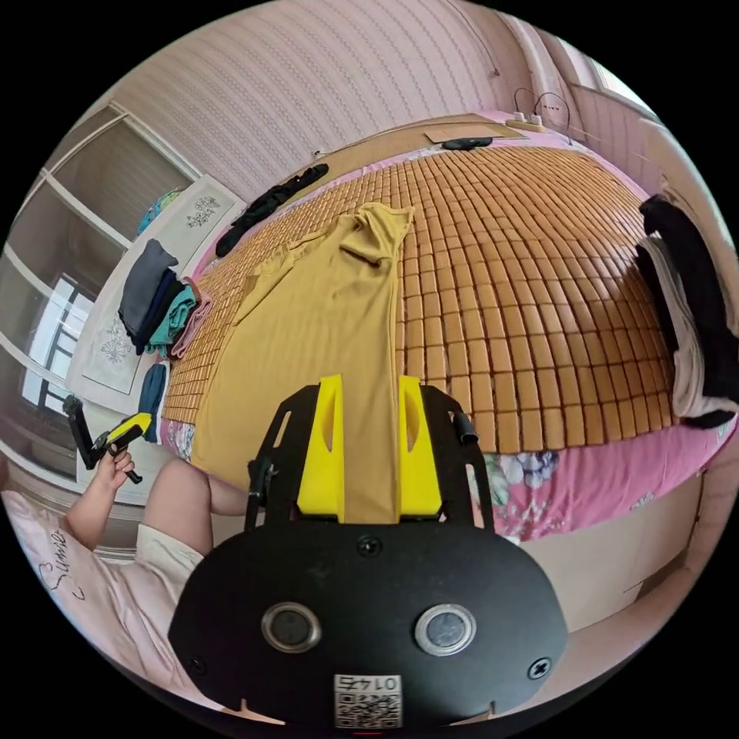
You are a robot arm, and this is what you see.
Determine whether the surface at [265, 385] or the surface at [349, 484] is closer to the camera.
Answer: The surface at [349, 484].
Which one is deeper in the image, the surface at [222, 446] or the surface at [436, 305]?
Answer: The surface at [222, 446].
What's the distance from my viewpoint to the surface at [499, 319]?
Answer: 7.5 inches.
How far back from the lens is the surface at [507, 512]?
Answer: 5.5 inches.
